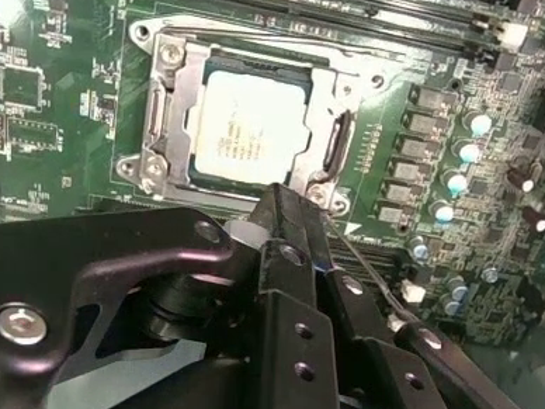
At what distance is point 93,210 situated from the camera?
0.252 metres

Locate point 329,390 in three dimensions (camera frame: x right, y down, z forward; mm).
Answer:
(8, 27, 80)

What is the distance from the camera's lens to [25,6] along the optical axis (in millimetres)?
212

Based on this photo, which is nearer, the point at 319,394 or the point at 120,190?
the point at 319,394

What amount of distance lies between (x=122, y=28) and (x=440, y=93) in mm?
128

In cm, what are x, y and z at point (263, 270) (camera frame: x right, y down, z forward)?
(-0.2, 1.3, 11.2)

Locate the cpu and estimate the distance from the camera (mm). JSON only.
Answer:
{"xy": [247, 125], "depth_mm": 228}

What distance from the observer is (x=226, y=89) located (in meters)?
0.222

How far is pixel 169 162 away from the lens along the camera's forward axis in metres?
0.236

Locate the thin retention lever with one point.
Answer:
(372, 271)

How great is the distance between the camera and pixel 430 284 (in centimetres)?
27.5

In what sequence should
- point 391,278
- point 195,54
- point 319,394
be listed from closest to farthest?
point 319,394, point 195,54, point 391,278

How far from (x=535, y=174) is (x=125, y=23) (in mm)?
184

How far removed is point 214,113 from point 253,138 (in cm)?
1.9

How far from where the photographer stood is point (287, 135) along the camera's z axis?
23.2 cm

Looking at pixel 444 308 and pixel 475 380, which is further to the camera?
pixel 444 308

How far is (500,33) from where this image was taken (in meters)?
0.212

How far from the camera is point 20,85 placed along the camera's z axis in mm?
224

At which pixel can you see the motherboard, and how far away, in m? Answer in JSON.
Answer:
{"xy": [27, 80], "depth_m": 0.224}
